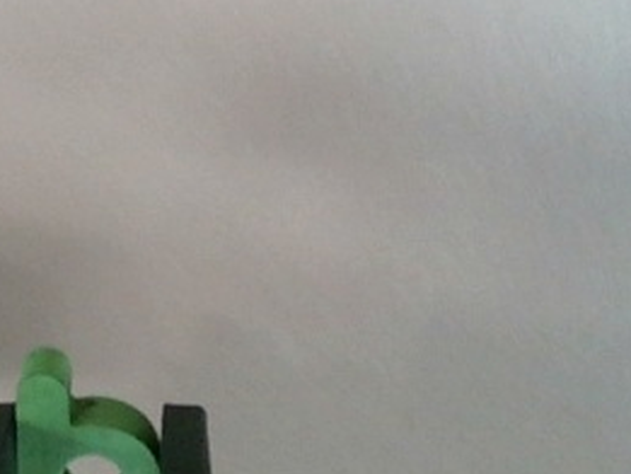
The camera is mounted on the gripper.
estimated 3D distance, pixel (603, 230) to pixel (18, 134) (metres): 0.125
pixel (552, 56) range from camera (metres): 0.198
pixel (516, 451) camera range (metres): 0.229
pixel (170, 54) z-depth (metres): 0.185
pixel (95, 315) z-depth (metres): 0.202
